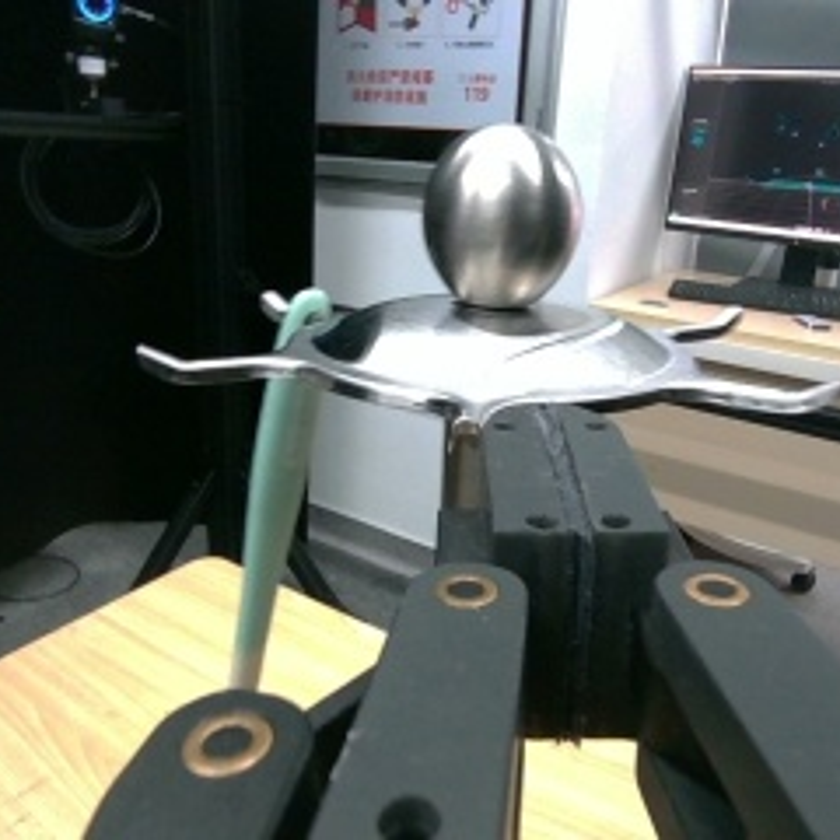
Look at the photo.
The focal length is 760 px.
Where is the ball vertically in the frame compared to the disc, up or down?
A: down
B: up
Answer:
B
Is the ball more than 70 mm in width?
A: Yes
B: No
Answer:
B
